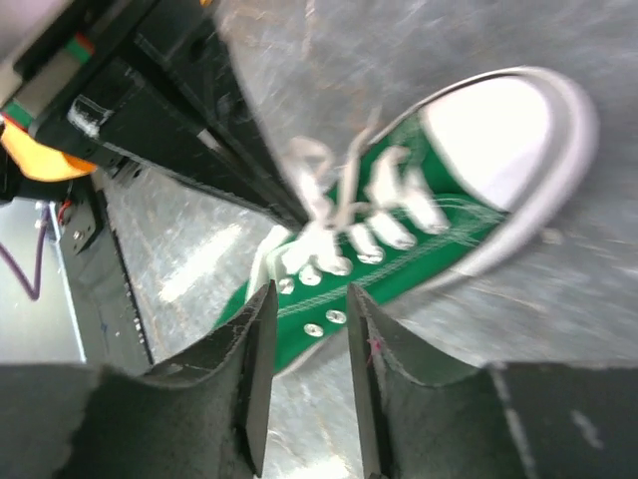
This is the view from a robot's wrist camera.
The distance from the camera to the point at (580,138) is 16 centimetres.
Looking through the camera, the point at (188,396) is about 5 centimetres away.
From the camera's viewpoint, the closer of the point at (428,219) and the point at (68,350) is the point at (428,219).
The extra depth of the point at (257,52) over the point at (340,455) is 7 centimetres.
